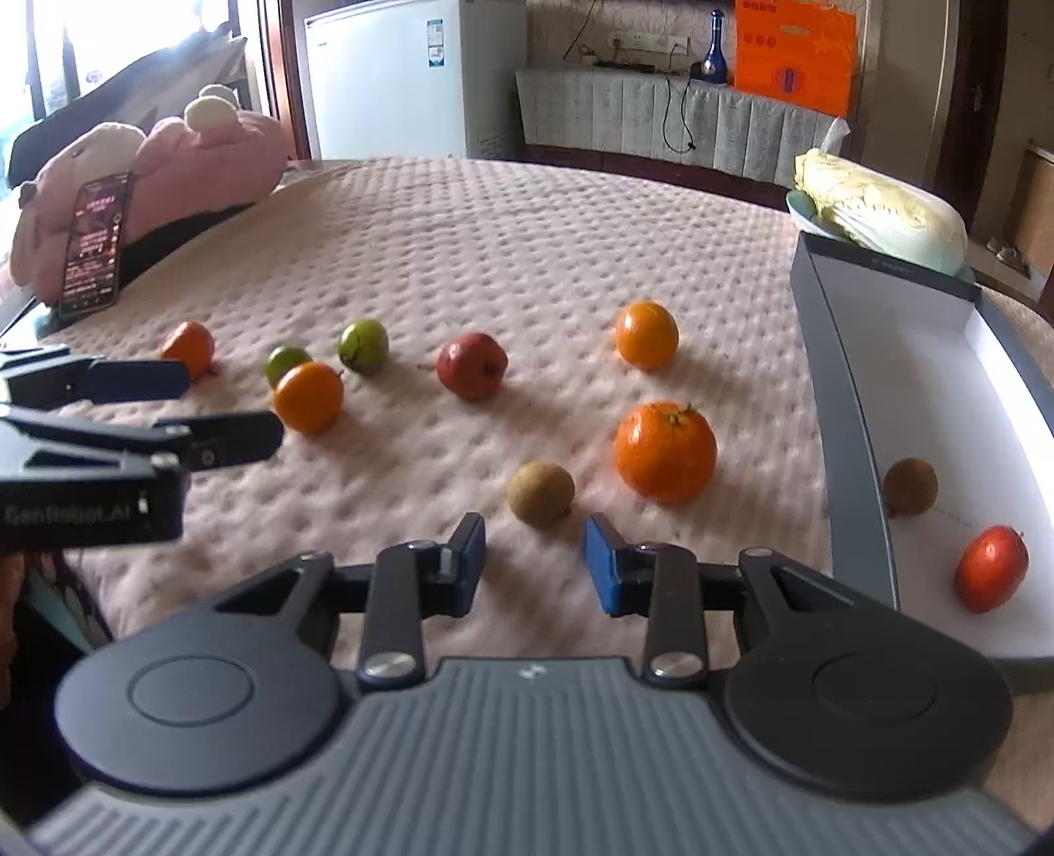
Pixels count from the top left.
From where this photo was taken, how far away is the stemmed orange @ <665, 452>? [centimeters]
The camera sees the stemmed orange @ <665, 452> at a depth of 17.1 centimeters.

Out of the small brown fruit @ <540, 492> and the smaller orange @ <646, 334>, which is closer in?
From the camera's viewpoint, the closer of the small brown fruit @ <540, 492> and the smaller orange @ <646, 334> is the small brown fruit.

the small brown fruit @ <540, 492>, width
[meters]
The small brown fruit @ <540, 492> is approximately 0.024 meters in width.

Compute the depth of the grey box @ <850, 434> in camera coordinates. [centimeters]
The distance between the lens and the grey box @ <850, 434> is 16.6 centimeters.

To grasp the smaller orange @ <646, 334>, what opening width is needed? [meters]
The smaller orange @ <646, 334> has a width of 0.033 meters.

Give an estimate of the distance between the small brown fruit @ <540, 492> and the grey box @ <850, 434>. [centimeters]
The small brown fruit @ <540, 492> and the grey box @ <850, 434> are 12.6 centimeters apart.

